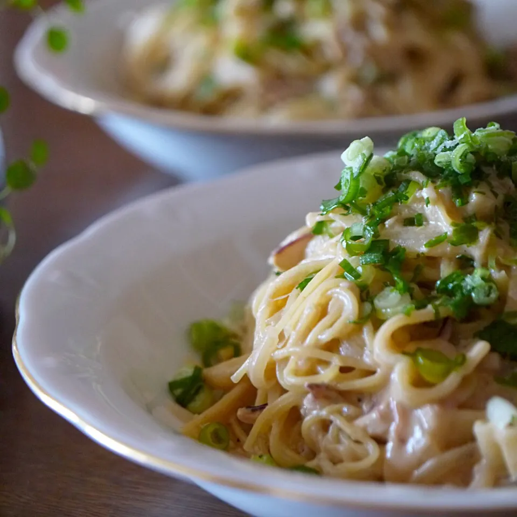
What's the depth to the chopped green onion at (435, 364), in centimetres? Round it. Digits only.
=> 28
